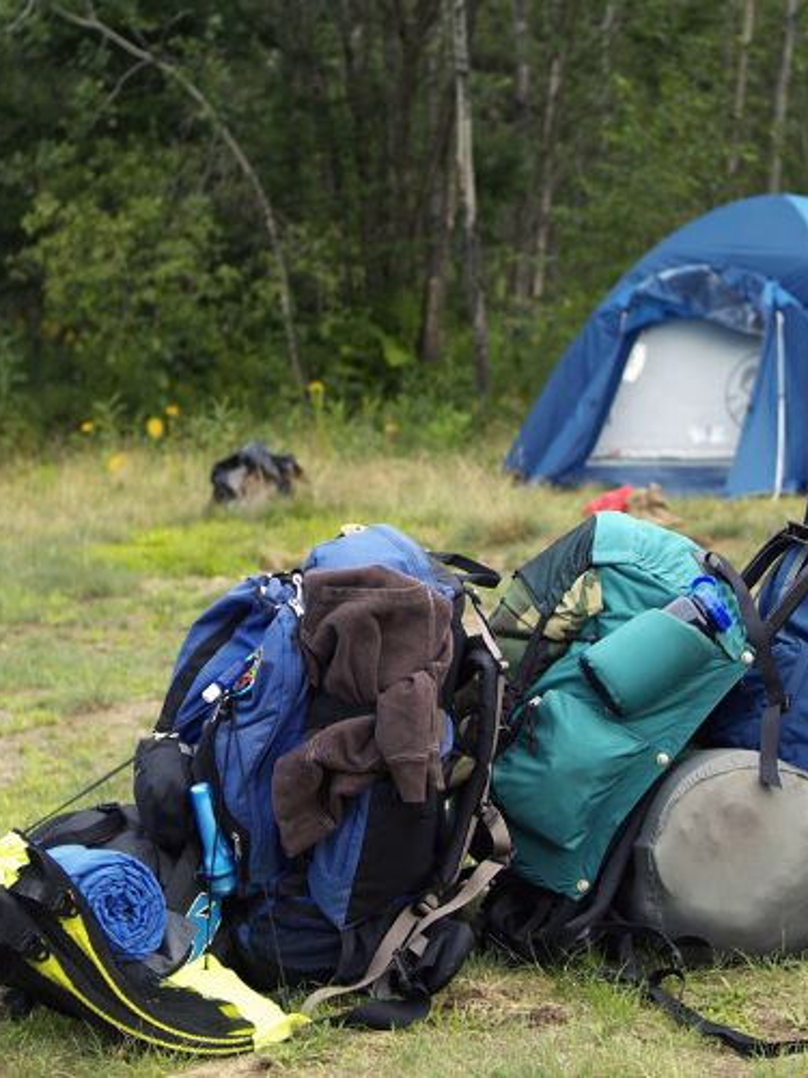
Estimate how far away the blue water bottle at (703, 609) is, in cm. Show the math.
Endpoints: (686, 587), (729, 630)
True size: about 13.2 cm
Size in pixels = sqrt((729 - 686)^2 + (630 - 587)^2) = 61 px
Focal length: about 1870 px
Distance = focal length * true size / size in pixels = 1870 * 13.2 / 61 = 404.7 cm
